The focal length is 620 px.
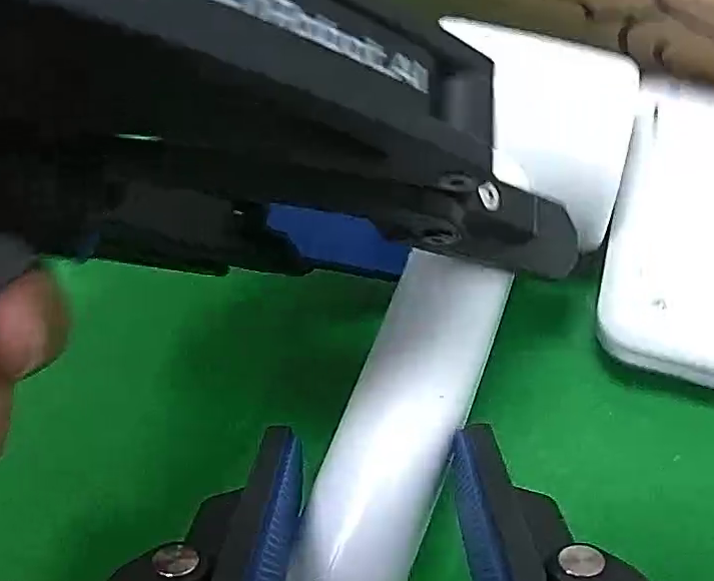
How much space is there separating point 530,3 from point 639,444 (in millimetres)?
134

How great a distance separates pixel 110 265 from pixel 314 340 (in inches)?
3.12

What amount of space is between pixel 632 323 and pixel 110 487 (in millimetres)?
145

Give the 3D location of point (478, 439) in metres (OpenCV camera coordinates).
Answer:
(0.022, 0.027, 0.110)

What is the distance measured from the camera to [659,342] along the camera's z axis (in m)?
0.133

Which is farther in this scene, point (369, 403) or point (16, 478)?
point (16, 478)

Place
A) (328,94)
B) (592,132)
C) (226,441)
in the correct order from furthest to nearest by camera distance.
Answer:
(226,441) → (592,132) → (328,94)

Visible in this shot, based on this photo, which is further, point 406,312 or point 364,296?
point 364,296

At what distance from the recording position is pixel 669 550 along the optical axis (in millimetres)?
125

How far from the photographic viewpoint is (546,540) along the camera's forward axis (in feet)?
0.272

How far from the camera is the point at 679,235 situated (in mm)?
141

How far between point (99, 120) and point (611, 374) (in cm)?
13.4

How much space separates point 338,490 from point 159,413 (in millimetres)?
72

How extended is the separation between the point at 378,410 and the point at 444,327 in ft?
0.074

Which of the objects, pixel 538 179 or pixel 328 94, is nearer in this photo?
pixel 328 94

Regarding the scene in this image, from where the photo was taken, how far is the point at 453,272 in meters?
0.133

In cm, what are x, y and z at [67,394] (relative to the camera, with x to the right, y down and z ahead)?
(-9.1, 3.3, 17.6)

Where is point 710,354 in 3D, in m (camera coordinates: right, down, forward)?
(0.084, 0.016, 0.129)

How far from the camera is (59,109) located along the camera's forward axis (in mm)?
63

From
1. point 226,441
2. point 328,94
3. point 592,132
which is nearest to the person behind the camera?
point 328,94

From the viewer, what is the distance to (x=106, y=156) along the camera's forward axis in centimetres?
8.0

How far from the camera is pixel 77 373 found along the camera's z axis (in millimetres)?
178

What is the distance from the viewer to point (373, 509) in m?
0.115
